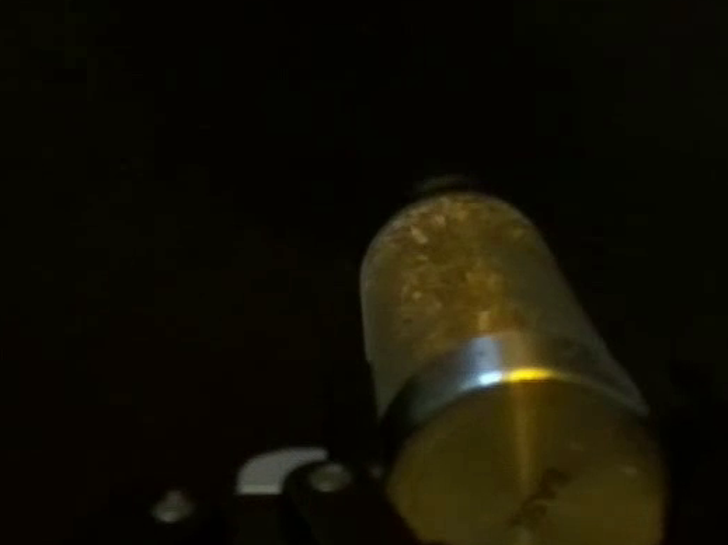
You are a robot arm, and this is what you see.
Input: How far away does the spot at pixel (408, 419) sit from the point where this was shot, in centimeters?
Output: Around 15.7 cm.
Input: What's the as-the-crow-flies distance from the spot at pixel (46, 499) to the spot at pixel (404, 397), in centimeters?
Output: ~13.8 cm
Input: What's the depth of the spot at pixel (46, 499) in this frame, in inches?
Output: Around 10.3 in.
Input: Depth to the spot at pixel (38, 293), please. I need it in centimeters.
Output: 24.0 cm, roughly.
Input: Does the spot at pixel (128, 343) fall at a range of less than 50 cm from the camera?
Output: yep
